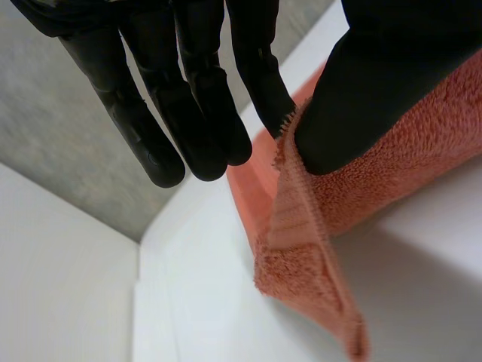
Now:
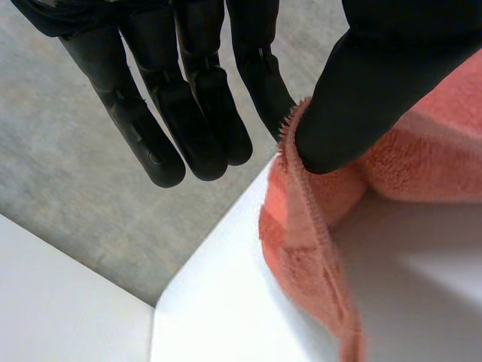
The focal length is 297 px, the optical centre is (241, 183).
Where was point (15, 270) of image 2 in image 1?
[3, 203]
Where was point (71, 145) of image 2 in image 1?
[49, 82]
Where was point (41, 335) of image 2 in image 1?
[37, 258]
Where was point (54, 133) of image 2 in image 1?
[30, 69]
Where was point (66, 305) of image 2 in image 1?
[56, 235]
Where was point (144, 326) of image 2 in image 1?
[131, 258]
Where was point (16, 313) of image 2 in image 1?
[10, 238]
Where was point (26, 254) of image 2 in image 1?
[11, 190]
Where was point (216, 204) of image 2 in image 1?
hidden
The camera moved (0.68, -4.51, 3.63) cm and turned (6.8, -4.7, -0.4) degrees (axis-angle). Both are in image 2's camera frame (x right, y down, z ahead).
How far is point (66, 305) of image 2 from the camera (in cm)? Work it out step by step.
Match in image 1: (56, 235)
Lens distortion: small
Corrected for the turn = (56, 235) rotated by (-6.8, 4.7, 0.4) degrees = (83, 268)
Shift in y = 268 − 305 = -37 px
Pixels from centre = 268 − 183 = 85 px
Depth = (focal length × move down − pixels from centre × move ahead) ÷ shift = (297 × (-4.51) − 85 × 3.63) ÷ (-37) = (-1339.47 − 308.55) ÷ (-37) = -1648.02 ÷ (-37) = 44.5 cm
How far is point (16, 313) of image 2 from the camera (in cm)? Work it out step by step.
Match in image 1: (10, 238)
Lens distortion: small
Corrected for the turn = (10, 238) rotated by (-6.8, 4.7, 0.4) degrees = (41, 270)
Shift in y = 270 − 313 = -43 px
Pixels from centre = 270 − 183 = 87 px
Depth = (focal length × move down − pixels from centre × move ahead) ÷ shift = (297 × (-4.51) − 87 × 3.63) ÷ (-43) = (-1339.47 − 315.81) ÷ (-43) = -1655.28 ÷ (-43) = 38.5 cm
